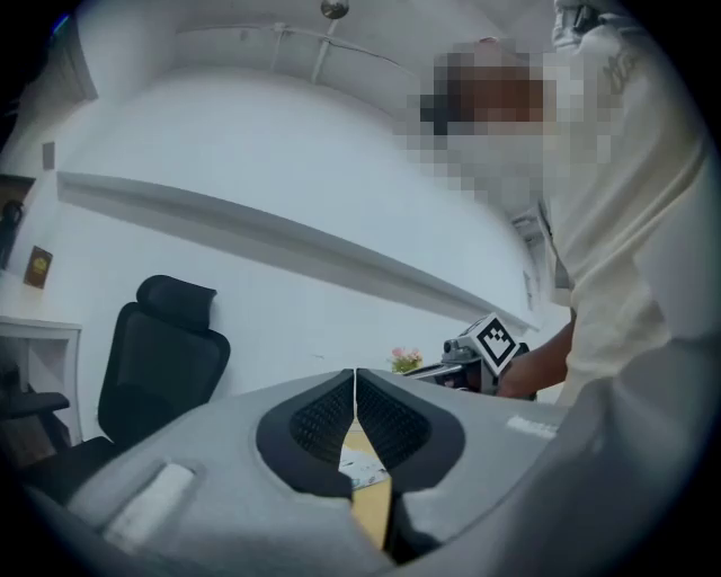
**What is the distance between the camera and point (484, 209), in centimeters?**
about 161.7 centimeters

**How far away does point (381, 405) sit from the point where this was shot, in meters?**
about 0.077 meters

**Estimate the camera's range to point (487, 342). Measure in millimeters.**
about 194 millimeters

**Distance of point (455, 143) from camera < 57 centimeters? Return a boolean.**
false

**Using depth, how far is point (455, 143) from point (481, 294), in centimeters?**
about 169.4 centimeters

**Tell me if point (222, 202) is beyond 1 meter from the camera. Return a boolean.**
false

